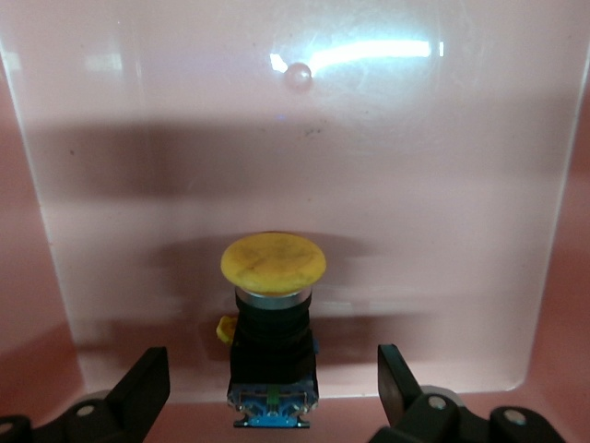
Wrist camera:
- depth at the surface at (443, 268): 15.4 centimetres.
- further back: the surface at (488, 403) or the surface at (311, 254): The surface at (488, 403).
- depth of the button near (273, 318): 12.7 centimetres.
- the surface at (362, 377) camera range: 17.2 centimetres.
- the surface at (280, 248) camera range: 13.7 centimetres.
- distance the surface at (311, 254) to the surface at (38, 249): 11.5 centimetres.
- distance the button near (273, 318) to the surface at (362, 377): 7.3 centimetres.
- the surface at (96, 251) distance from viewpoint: 15.2 centimetres.
